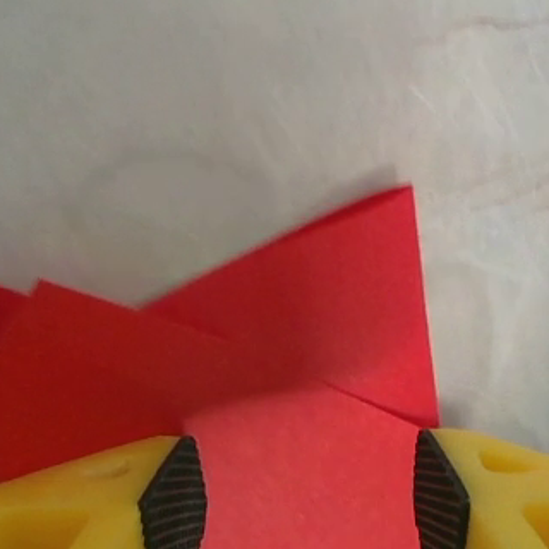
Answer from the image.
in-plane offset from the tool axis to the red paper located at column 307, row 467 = Right by 0.1 centimeters, then down by 1.2 centimeters
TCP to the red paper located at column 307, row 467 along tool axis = 1.1 centimeters
